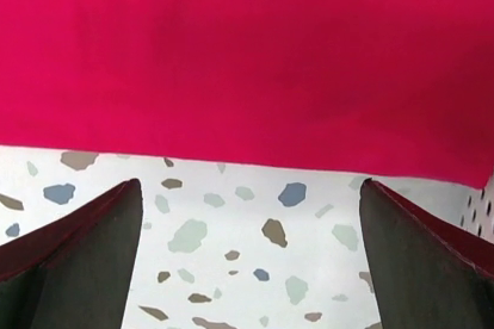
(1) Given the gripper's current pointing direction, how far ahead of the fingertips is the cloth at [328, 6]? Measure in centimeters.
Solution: Roughly 7.6 centimetres.
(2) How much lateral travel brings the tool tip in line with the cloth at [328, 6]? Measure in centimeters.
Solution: Roughly 3.1 centimetres right.
